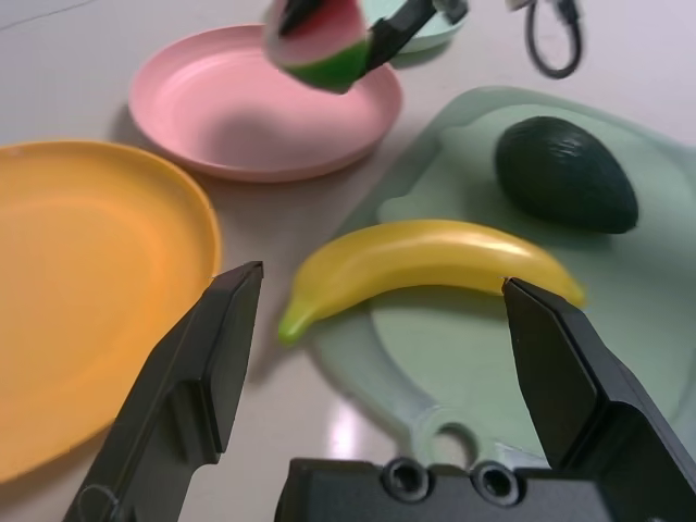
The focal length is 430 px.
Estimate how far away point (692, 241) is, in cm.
27.3
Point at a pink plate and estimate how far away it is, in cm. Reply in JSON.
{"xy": [209, 98], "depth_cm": 34.0}
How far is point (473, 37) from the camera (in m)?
0.443
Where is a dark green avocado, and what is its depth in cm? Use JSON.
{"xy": [557, 171], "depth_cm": 25.0}
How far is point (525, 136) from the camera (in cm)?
25.8
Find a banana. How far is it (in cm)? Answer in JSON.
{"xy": [375, 260], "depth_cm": 21.9}
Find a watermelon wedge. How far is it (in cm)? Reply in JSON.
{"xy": [324, 53], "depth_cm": 23.9}
